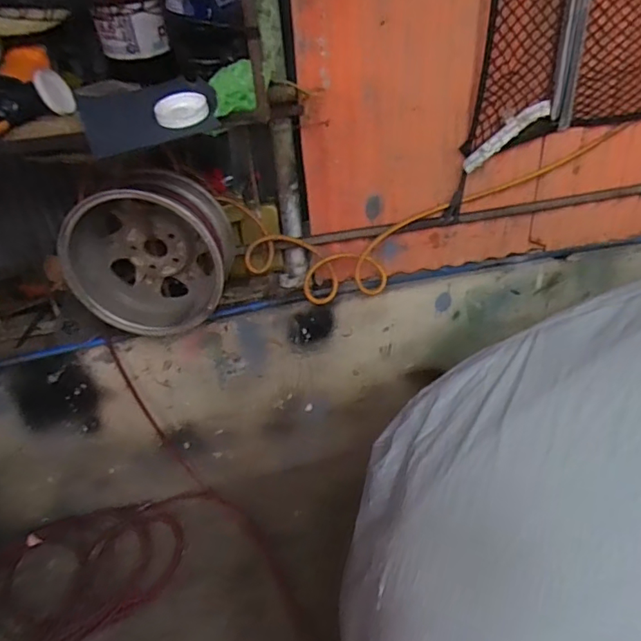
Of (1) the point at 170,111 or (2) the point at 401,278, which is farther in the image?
(2) the point at 401,278

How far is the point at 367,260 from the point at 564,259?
26.66 inches

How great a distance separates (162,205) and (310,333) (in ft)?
1.96

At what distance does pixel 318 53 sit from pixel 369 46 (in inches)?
5.28

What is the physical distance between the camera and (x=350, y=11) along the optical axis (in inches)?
49.92

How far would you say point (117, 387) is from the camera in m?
1.56

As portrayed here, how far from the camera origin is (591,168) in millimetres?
1579

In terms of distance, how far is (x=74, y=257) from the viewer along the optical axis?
1.25m

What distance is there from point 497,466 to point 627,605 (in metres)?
0.25

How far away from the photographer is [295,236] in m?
1.52

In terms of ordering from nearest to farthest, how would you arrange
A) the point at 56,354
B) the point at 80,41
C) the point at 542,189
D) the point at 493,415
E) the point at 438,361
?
the point at 493,415 → the point at 80,41 → the point at 56,354 → the point at 542,189 → the point at 438,361

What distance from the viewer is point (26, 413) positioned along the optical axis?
1.55 metres

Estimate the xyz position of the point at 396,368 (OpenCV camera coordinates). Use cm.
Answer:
(25.3, 16.1, 172.3)

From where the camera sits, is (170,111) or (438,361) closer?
(170,111)

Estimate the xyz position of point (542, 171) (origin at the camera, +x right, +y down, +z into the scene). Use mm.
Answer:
(667, -447, 1541)

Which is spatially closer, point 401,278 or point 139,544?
point 401,278

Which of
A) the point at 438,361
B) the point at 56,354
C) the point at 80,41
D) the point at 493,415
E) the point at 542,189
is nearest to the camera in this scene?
the point at 493,415

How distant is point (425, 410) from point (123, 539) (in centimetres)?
131.1

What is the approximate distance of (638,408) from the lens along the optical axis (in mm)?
797

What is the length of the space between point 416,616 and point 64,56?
1274mm

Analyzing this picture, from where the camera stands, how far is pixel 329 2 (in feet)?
4.09

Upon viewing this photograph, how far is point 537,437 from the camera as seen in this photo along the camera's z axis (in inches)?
32.42

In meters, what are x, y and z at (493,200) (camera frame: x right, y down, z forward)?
(0.520, -0.360, 1.540)
